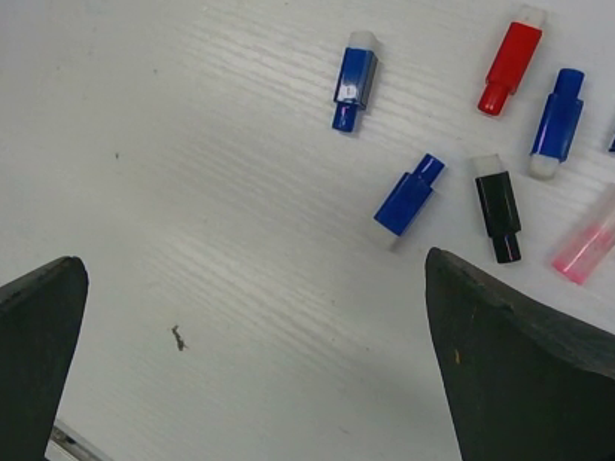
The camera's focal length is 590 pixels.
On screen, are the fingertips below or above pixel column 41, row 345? above
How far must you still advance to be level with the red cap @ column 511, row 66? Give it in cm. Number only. 9.1
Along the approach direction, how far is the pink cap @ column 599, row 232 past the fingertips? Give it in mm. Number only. 39
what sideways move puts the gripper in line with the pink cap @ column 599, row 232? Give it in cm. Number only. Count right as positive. 12.0
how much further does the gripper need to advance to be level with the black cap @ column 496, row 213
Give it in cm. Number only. 5.0
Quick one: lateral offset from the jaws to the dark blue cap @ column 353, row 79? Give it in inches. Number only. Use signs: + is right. 1.5
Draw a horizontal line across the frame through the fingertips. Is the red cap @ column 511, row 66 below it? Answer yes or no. no
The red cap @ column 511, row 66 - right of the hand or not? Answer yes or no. yes
